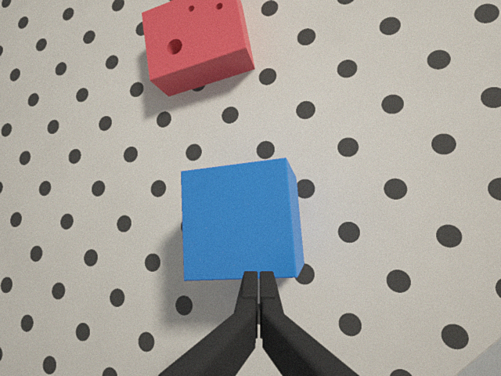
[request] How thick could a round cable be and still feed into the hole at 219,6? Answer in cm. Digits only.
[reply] 0.6
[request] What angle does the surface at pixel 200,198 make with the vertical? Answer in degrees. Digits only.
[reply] 90
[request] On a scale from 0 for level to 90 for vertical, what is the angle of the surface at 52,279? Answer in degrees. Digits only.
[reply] 0
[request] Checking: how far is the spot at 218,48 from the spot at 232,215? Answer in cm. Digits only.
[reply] 13.1
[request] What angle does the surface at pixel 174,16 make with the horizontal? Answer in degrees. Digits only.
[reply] 0
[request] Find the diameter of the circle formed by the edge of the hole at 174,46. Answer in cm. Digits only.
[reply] 1.3
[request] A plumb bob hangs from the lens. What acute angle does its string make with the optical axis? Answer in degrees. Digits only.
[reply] 16
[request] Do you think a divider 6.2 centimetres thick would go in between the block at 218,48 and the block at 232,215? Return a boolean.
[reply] true
